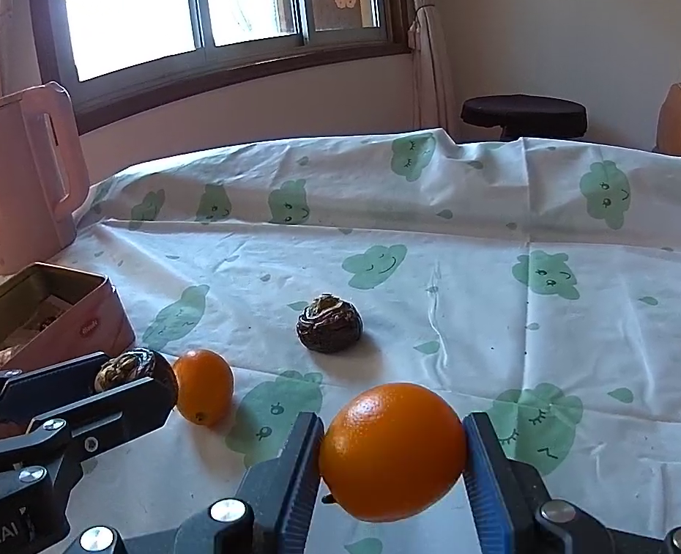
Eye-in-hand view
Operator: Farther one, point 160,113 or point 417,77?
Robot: point 417,77
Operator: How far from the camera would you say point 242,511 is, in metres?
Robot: 0.07
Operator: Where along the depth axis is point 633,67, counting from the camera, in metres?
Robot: 1.74
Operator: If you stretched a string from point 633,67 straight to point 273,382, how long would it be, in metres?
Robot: 2.40
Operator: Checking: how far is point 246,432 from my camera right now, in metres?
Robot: 0.21
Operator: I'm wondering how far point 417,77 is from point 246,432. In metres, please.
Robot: 2.35
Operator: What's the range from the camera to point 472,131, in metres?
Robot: 2.28
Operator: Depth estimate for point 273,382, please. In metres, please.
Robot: 0.23
